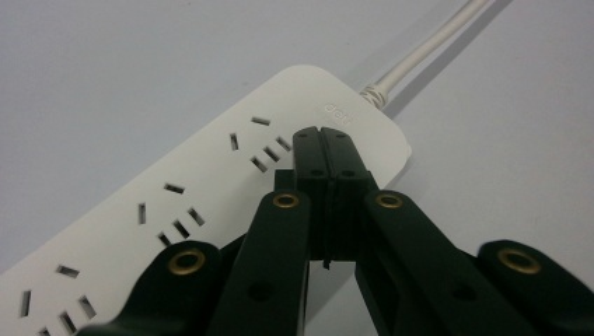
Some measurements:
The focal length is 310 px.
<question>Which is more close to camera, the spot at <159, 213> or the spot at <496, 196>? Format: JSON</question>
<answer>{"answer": "spot at <159, 213>"}</answer>
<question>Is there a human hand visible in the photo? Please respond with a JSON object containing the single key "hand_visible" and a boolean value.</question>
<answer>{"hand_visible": false}</answer>
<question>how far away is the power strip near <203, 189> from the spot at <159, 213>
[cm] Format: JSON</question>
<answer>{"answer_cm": 1.7}</answer>
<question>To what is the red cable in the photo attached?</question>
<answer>The cable is white, not red; it is attached to the power strip.</answer>
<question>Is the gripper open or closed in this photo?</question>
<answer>The gripper is closed.</answer>
